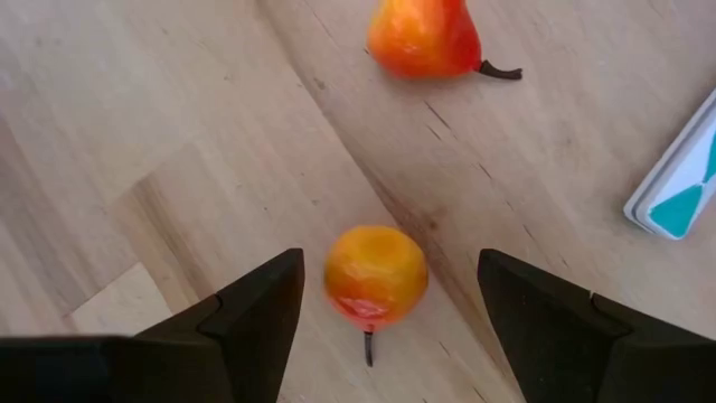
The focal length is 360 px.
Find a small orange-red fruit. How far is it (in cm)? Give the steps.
Location: (376, 277)
Edges: (326, 255), (407, 314)
Size in the image = √((407 − 326)² + (314 − 255)²) = 100 px
Physical size ≈ 2.9 cm
Distance = focal length × physical size ÷ size in the image = 360 × 2.9 ÷ 100 = 10.4 cm
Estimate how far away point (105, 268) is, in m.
0.141
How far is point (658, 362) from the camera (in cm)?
5.0
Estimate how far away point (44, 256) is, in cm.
14.6
